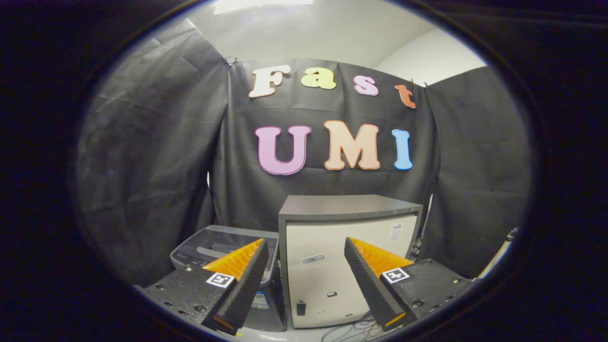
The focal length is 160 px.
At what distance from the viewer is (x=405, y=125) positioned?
825 mm

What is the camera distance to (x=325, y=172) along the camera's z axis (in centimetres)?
72.3

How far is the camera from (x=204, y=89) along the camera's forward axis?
0.57 m

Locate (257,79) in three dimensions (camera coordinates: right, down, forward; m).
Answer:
(-0.289, -0.641, 0.687)

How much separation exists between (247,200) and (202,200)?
0.26 metres

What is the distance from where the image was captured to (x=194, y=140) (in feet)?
1.87

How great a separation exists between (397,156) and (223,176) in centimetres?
94.3

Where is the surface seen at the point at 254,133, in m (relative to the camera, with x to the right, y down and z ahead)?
(-0.252, -0.238, 0.685)

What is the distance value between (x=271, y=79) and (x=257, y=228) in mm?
921

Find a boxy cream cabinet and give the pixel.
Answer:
[332,266]

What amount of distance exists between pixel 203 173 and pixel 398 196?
107.3 cm

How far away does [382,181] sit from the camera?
0.77 meters

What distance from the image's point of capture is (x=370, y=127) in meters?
0.77

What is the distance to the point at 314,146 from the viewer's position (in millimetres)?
721

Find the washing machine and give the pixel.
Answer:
[223, 242]

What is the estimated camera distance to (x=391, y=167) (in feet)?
2.58
